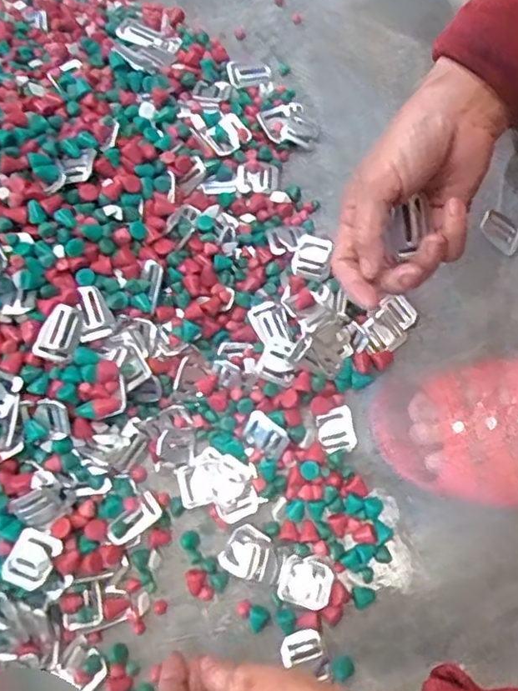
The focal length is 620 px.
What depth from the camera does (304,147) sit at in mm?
539

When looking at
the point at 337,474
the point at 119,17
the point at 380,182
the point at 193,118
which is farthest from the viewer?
the point at 119,17

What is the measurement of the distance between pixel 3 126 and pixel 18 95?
4.3 cm

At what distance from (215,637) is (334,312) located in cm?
25.3

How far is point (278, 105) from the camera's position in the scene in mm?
548

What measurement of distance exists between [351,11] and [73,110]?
28.1cm

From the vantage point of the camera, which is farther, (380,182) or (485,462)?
(485,462)

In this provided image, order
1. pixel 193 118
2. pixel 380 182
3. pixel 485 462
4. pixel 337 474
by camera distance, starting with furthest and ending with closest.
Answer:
pixel 193 118
pixel 337 474
pixel 485 462
pixel 380 182

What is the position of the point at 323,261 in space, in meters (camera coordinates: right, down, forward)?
(0.053, -0.070, 0.500)

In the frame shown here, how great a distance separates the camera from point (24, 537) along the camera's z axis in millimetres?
450

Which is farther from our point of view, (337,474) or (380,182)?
(337,474)

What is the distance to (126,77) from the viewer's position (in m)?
0.533

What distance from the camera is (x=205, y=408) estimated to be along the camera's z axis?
1.582 feet

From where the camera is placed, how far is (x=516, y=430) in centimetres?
41.5

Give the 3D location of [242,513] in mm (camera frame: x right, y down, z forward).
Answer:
(-11, 121, 462)

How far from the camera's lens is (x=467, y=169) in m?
0.341

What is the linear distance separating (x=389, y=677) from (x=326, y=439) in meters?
0.163

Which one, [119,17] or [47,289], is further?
[119,17]

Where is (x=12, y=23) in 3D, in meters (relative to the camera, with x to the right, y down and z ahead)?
(-0.228, -0.299, 0.565)

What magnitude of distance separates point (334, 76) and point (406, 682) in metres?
0.495

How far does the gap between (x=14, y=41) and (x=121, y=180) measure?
0.613 ft

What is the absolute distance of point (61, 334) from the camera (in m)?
0.452

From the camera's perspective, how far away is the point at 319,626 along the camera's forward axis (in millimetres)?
446
